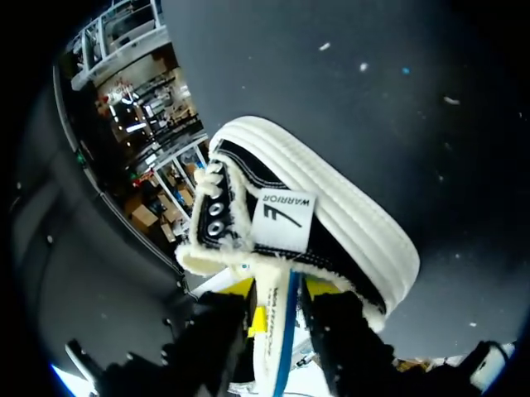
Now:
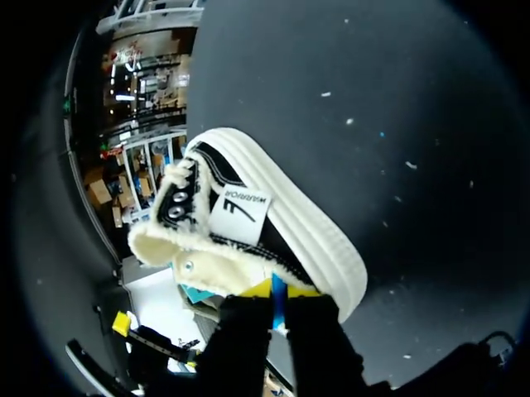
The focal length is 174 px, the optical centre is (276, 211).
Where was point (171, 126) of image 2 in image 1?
[192, 135]
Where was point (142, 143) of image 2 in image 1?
[170, 159]
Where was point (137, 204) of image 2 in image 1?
[184, 215]
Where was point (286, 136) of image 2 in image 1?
[303, 105]
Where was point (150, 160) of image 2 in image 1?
[184, 172]
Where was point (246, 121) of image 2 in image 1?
[257, 104]
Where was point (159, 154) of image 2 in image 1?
[190, 163]
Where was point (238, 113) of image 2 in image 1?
[247, 99]
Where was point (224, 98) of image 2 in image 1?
[227, 90]
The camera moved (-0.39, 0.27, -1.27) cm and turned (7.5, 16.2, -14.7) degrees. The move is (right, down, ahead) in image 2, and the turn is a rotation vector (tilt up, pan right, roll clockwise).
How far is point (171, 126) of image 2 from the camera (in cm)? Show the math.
In image 1: (192, 135)
Lens distortion: too large to triangulate
Estimated depth ~ 210.5 cm
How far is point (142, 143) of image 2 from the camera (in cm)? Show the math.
In image 1: (170, 159)
Lens distortion: too large to triangulate
Estimated depth ~ 174.7 cm
